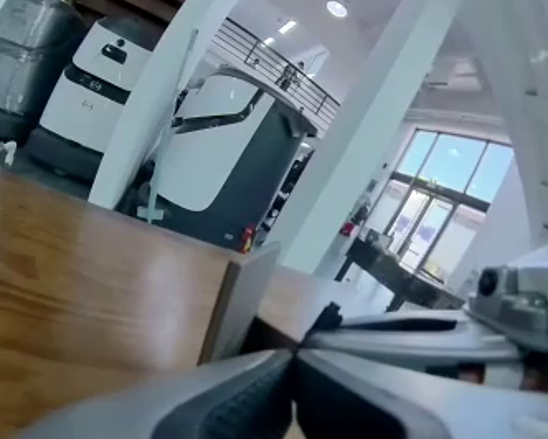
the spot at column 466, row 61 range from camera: 4047 mm.
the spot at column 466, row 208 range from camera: 5193 mm.
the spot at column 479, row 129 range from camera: 5150 mm.
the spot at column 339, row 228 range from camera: 1133 mm.
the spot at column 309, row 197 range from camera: 1097 mm.
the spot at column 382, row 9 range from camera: 4115 mm.
